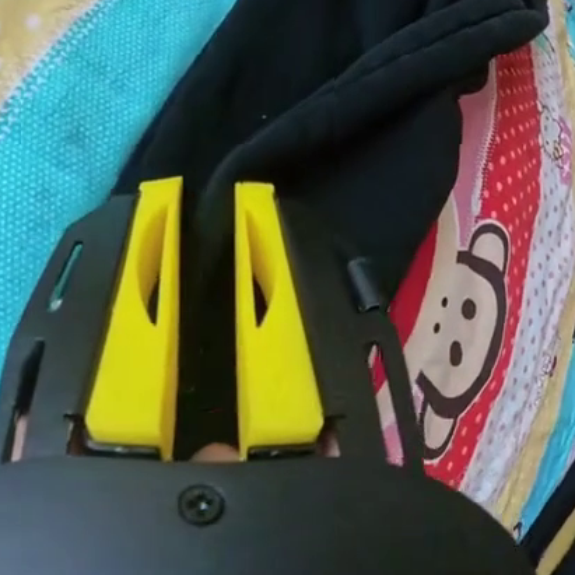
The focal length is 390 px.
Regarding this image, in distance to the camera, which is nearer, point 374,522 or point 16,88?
point 374,522

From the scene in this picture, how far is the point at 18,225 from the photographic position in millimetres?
140

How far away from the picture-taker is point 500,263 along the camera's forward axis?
35.7 cm

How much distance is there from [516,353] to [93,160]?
0.42m

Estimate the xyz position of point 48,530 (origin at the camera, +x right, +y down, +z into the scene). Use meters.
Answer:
(-0.030, 0.036, 0.043)

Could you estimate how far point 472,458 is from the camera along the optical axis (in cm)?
34.8

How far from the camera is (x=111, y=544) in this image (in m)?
0.04

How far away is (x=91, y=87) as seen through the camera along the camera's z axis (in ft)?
0.50

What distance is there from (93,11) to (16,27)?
0.138ft

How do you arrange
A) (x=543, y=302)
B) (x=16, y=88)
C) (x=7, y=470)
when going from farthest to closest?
(x=543, y=302) > (x=16, y=88) > (x=7, y=470)

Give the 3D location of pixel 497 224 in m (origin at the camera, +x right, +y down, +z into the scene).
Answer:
(0.206, -0.051, 0.356)

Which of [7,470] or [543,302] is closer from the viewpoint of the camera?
[7,470]

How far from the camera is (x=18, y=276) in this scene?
0.14 meters

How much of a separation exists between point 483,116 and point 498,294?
0.571 ft

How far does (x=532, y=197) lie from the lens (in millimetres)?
399

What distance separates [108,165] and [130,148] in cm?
1.5

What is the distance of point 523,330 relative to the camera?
0.39 meters

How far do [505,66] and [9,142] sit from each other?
1.692ft

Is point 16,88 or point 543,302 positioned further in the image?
point 543,302

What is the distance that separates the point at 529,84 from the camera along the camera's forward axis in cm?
42.8

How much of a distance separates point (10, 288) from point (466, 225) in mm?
340

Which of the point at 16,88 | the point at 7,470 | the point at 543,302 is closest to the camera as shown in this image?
the point at 7,470

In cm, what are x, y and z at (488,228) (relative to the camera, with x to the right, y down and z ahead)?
(19.2, -4.7, 34.9)
